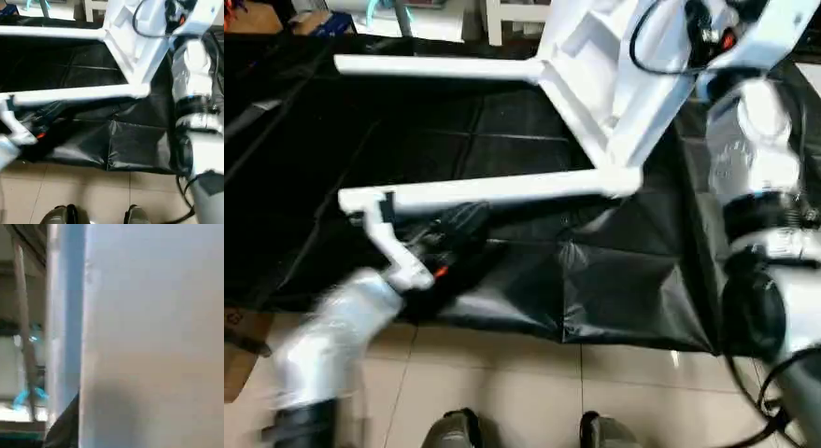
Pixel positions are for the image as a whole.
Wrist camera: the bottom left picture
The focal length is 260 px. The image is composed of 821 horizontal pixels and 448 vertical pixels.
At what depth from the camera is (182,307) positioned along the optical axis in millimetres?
68

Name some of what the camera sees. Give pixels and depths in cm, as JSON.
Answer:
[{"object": "white panel", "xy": [165, 340], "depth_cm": 6.8}]

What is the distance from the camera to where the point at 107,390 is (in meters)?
0.07

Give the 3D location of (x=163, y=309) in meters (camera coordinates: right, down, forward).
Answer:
(0.014, -0.007, 0.068)

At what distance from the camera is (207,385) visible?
0.226ft

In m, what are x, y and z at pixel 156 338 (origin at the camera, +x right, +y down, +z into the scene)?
(0.012, 0.001, 0.068)

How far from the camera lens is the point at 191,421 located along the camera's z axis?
7.0 centimetres

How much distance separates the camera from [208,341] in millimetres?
67

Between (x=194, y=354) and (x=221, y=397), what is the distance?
0.01 meters

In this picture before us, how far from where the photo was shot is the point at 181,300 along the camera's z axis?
68mm

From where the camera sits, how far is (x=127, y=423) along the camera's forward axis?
7.0cm

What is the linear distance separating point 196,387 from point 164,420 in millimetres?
13

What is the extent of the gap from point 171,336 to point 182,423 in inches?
0.99

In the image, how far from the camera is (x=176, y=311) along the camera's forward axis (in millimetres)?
68
